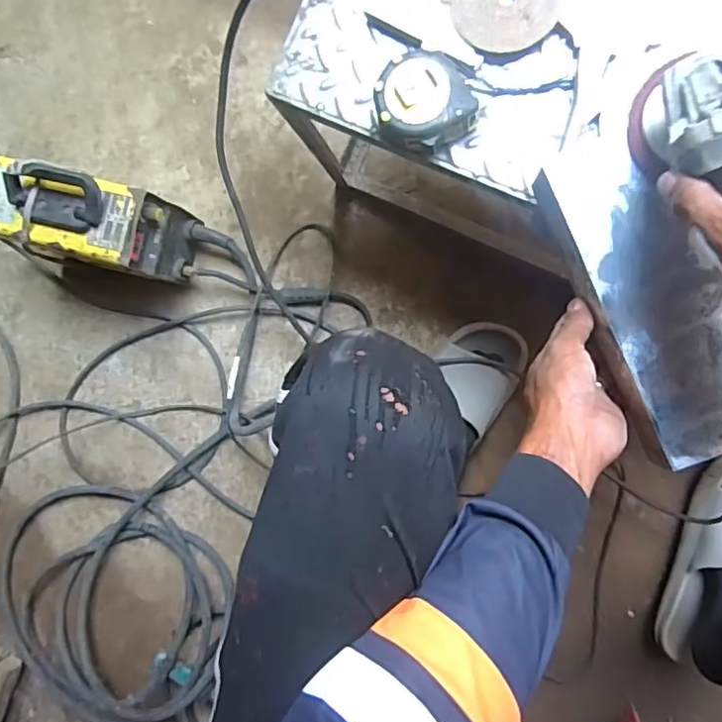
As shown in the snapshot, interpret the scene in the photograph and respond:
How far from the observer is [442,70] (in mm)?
494

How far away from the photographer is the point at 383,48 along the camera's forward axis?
1.777 ft

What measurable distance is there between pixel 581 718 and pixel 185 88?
1.082 meters

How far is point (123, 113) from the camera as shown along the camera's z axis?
93.1cm

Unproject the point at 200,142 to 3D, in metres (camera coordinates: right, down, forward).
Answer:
(-0.244, -0.335, 0.900)

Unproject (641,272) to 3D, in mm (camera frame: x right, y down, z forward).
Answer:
(213, -67, 436)

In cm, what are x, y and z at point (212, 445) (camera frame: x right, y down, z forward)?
(-22.1, 12.6, 88.4)

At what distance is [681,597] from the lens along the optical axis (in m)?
0.721

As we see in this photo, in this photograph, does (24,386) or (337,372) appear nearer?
(337,372)

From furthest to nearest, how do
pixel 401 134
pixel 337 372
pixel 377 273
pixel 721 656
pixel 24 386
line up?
1. pixel 24 386
2. pixel 377 273
3. pixel 721 656
4. pixel 401 134
5. pixel 337 372

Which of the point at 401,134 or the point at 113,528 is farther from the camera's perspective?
the point at 113,528

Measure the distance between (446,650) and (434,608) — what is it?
2.2cm

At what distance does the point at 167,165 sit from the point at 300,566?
2.511 ft

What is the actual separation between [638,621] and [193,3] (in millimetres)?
1106

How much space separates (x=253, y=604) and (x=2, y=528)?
810 millimetres

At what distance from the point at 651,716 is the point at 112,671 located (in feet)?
2.577

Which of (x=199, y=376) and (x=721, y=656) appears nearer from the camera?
(x=721, y=656)

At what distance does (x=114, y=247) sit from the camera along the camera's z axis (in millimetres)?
744

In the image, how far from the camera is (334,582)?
1.050ft

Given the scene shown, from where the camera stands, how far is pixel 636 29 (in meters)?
0.488

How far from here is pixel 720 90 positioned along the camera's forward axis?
0.349m

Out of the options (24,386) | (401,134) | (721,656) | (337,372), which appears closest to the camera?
(337,372)

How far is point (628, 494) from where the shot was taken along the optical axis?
77.3cm
